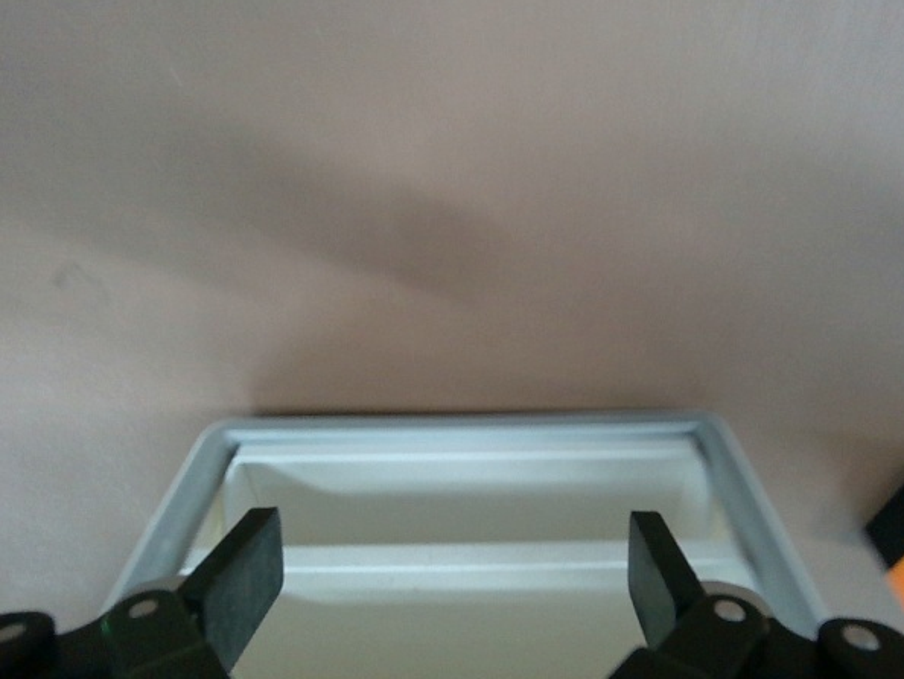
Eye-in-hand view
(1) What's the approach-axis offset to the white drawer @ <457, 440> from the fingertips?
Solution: 6.0 inches
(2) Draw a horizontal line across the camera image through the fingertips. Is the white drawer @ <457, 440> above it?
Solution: yes
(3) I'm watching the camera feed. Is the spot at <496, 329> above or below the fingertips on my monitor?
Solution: above
